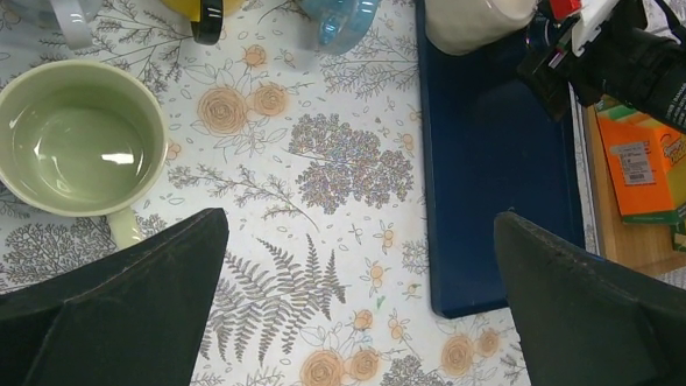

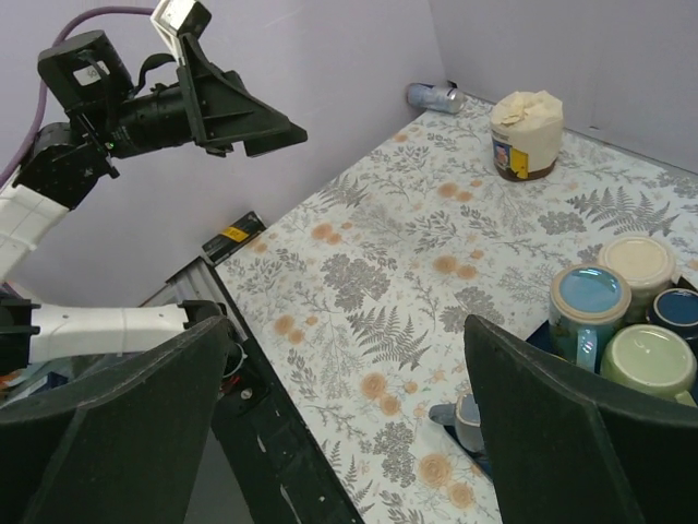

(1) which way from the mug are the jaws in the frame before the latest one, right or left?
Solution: Right
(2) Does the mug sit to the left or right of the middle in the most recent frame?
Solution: Right
